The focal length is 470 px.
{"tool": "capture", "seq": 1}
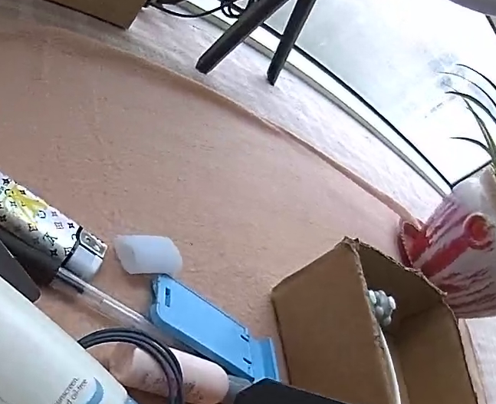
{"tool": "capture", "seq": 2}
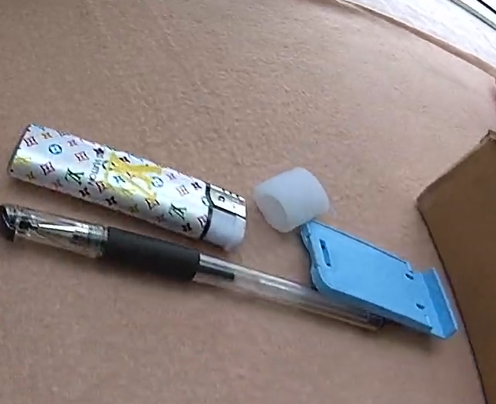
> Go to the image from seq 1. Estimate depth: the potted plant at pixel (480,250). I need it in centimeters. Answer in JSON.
{"result_cm": 46.5}
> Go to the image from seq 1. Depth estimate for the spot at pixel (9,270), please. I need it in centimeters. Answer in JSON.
{"result_cm": 15.2}
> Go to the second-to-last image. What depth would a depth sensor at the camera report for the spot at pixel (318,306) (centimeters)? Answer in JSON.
{"result_cm": 26.1}
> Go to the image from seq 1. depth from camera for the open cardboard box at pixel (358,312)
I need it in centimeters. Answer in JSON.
{"result_cm": 23.9}
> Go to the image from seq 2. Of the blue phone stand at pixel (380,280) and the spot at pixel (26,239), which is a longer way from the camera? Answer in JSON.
{"result": "blue phone stand at pixel (380,280)"}
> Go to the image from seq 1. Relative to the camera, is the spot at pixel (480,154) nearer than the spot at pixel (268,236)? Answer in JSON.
{"result": false}
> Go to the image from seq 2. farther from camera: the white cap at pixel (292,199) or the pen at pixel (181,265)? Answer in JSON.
{"result": "white cap"}
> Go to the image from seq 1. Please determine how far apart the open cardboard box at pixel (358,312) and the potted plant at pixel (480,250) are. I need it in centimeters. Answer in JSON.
{"result_cm": 29.8}
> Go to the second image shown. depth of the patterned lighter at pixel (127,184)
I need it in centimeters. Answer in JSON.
{"result_cm": 15.2}
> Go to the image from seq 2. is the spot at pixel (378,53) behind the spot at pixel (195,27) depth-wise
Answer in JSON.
{"result": true}
